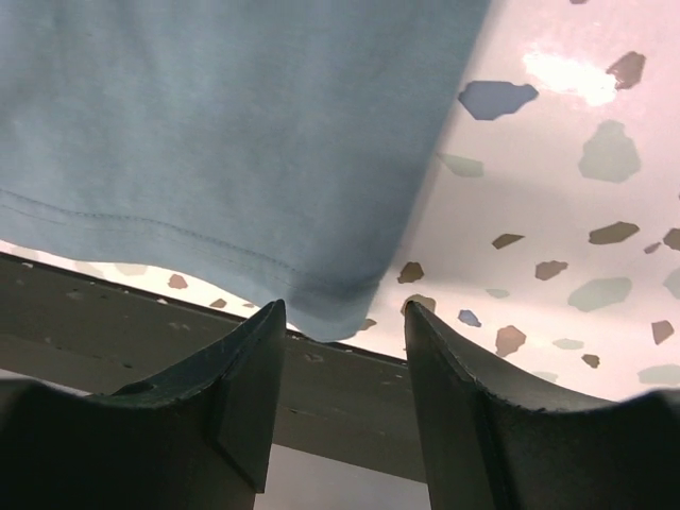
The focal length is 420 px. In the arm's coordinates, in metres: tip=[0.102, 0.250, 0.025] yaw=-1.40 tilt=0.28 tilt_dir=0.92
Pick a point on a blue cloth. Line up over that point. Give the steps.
Blue cloth: at (239, 143)
Spot straight below the gripper: (354, 277)
Error right in the image ~ -0.038 m
Error up in the image ~ 0.052 m
Image right, in the arm's axes = (cos(yaw), sin(yaw)) = (cos(-1.40), sin(-1.40)) = (0.170, -0.985)
Image up, in the arm's axes = (-sin(yaw), cos(yaw)) = (0.985, 0.170)
Move = error right * image right + error up * image up = -0.038 * (0.170, -0.985) + 0.052 * (0.985, 0.170) = (0.045, 0.046) m
New position = tip + move = (0.102, 0.250) + (0.045, 0.046) = (0.147, 0.296) m
Length of the move = sqrt(0.045**2 + 0.046**2) = 0.064 m
Lined up before moving (within 0.02 m)? 0.064 >= 0.02, so no
